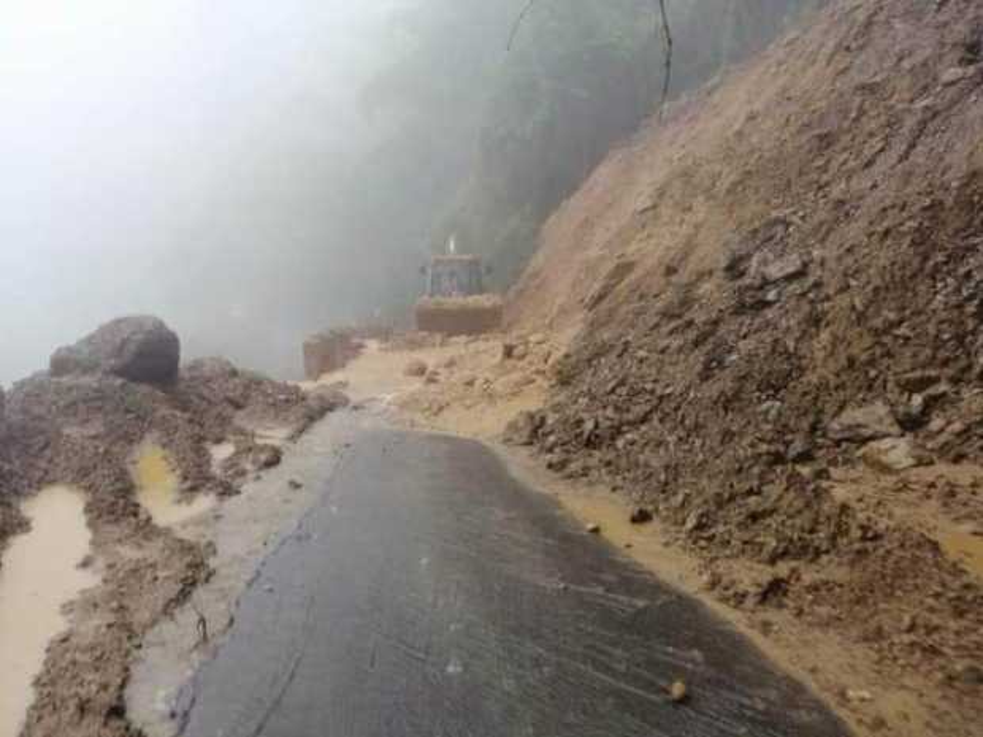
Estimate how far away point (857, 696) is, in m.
4.52
